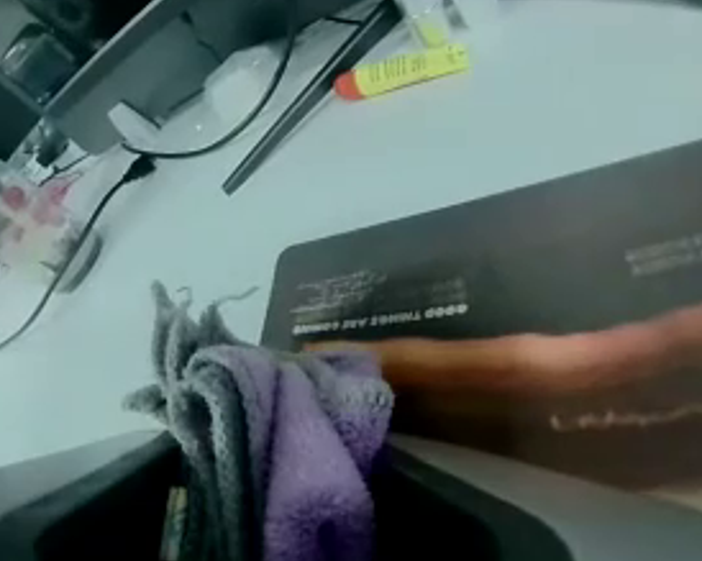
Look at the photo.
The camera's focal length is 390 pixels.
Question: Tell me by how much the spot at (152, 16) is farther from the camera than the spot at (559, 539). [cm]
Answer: ~13.0 cm

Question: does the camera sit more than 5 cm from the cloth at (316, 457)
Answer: yes

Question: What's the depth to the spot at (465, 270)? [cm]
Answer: ~14.2 cm

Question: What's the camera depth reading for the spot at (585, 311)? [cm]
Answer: ~11.5 cm

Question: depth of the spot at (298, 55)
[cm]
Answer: ~29.8 cm

